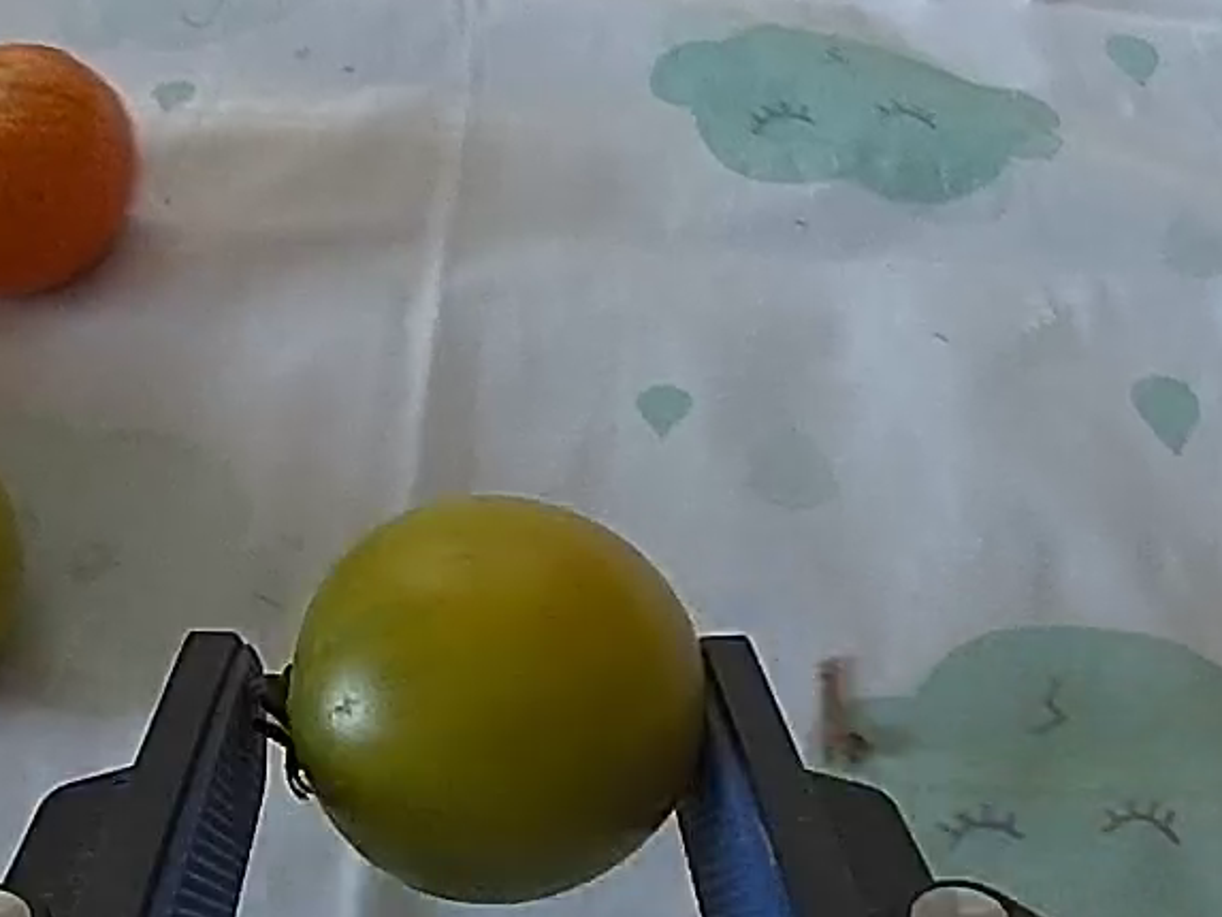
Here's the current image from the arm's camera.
If this image had been mistakenly mirrored left-to-right, on which side of the orange @ (3, 152) would the green tomato @ (500, 692) appear, left or right? Answer: left
To widen the gap between the orange @ (3, 152) and the green tomato @ (500, 692) by nudging only the green tomato @ (500, 692), which side of the green tomato @ (500, 692) do you touch, right or left, in the camera's view? Answer: left
